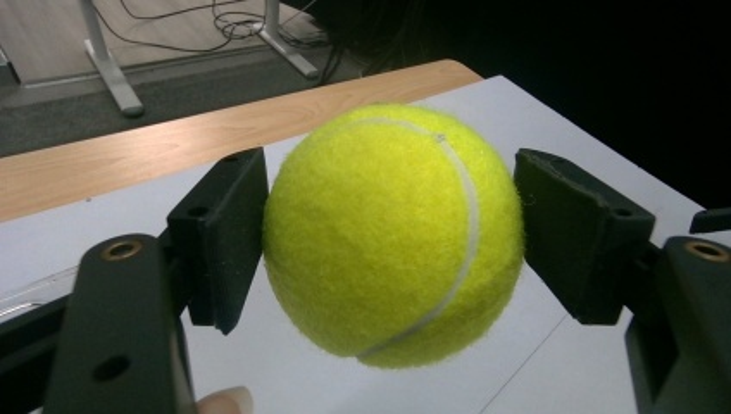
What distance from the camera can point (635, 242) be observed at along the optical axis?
0.238 ft

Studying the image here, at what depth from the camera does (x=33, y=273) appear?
246 mm

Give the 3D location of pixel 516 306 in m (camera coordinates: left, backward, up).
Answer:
(-0.127, -0.315, -0.083)

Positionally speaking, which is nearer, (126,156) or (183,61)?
(126,156)

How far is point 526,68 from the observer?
121.3cm

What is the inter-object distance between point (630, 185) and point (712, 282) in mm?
521

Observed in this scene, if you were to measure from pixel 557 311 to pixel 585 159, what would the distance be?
0.277 meters

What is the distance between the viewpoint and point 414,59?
1632 millimetres

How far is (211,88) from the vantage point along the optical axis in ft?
5.326

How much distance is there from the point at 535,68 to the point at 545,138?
0.801 metres

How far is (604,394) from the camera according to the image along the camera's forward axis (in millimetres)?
278

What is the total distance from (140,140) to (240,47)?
5.816 ft

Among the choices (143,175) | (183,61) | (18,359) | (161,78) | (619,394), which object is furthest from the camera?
(183,61)

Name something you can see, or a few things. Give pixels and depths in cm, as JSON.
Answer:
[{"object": "ball", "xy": [393, 235], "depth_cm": 6.6}]

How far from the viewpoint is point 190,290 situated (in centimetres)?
7.6

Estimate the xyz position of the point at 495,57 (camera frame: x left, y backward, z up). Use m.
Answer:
(-0.458, -1.312, 0.527)

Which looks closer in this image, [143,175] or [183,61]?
[143,175]

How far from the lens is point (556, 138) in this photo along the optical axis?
1.734ft
